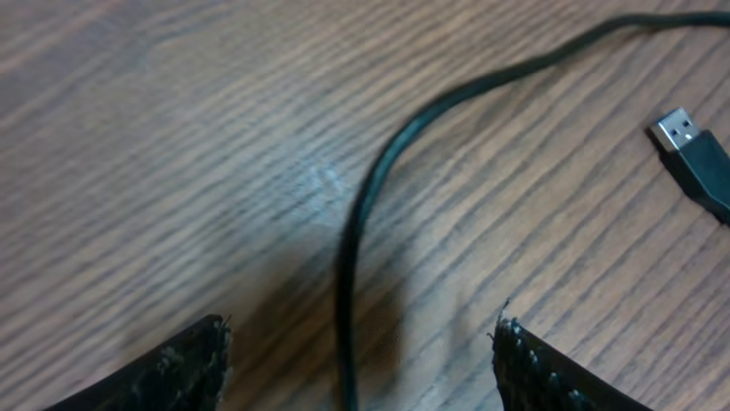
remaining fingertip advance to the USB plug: 60 mm
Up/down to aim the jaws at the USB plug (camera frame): up
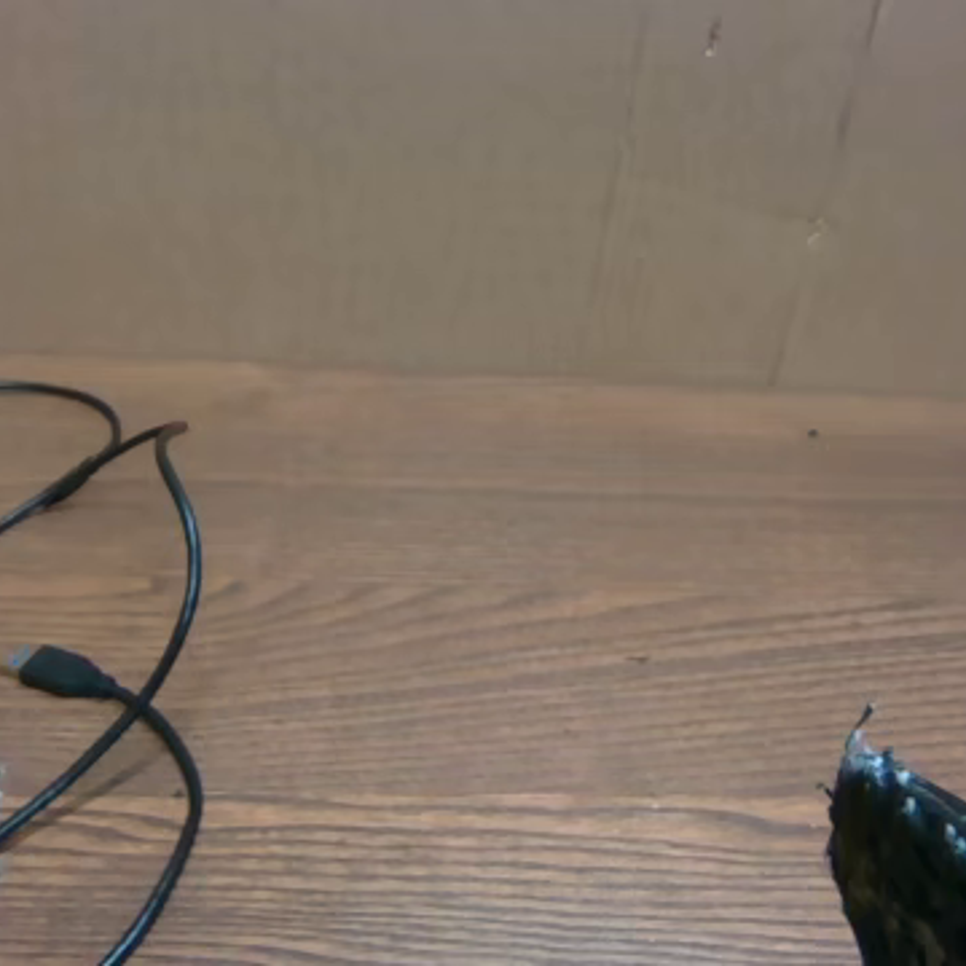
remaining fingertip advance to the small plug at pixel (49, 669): 196 mm
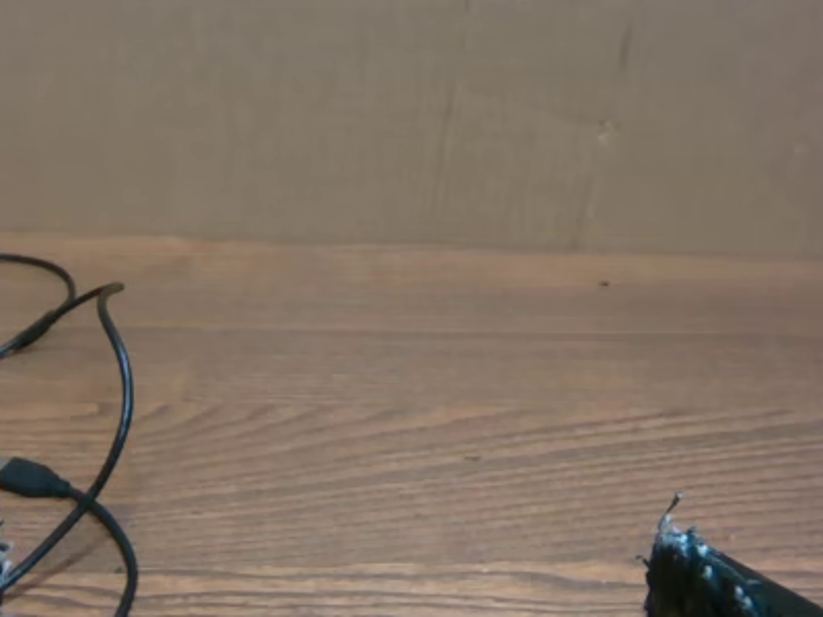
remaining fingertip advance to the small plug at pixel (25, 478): 189 mm
